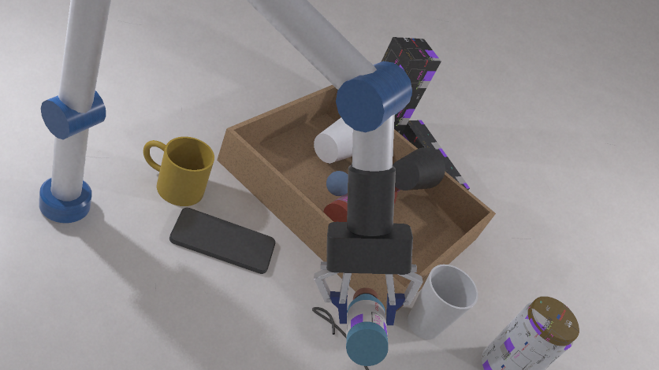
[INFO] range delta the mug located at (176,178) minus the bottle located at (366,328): 34 centimetres
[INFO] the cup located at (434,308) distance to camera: 95 centimetres
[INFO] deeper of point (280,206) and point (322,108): point (322,108)
